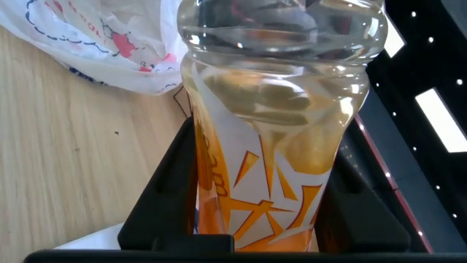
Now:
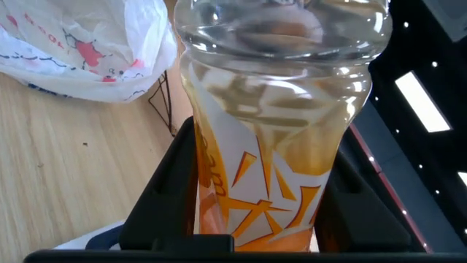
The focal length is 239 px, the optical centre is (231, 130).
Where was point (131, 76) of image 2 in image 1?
[164, 69]
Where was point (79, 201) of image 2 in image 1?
[110, 189]
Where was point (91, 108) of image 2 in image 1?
[123, 98]
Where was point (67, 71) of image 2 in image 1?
[109, 57]
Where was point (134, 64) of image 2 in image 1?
[166, 58]
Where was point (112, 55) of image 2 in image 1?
[144, 48]
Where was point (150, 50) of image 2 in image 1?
[183, 44]
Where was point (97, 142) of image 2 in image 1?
[128, 132]
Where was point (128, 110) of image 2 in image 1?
[156, 104]
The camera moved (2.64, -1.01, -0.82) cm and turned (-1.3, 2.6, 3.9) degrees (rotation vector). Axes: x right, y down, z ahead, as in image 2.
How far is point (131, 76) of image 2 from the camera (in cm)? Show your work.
In image 1: (164, 69)
Lens distortion: small
Corrected for the turn = (164, 69) rotated by (1.3, -2.6, -3.9) degrees = (147, 67)
Parallax in x = 147 − 131 = 16 px
Pixels from centre = 147 − 231 = -84 px
Depth = (focal length × move right − pixels from centre × move ahead) ÷ parallax = (239 × 2.64 − (-84) × (-0.82)) ÷ 16 = (630.96 − 68.88) ÷ 16 = 562.08 ÷ 16 = 35.1 cm
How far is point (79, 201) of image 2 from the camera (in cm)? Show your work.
In image 1: (110, 189)
Lens distortion: small
Corrected for the turn = (110, 189) rotated by (1.3, -2.6, -3.9) degrees = (101, 193)
Parallax in x = 101 − 79 = 22 px
Pixels from centre = 101 − 231 = -130 px
Depth = (focal length × move right − pixels from centre × move ahead) ÷ parallax = (239 × 2.64 − (-130) × (-0.82)) ÷ 22 = (630.96 − 106.6) ÷ 22 = 524.36 ÷ 22 = 23.8 cm
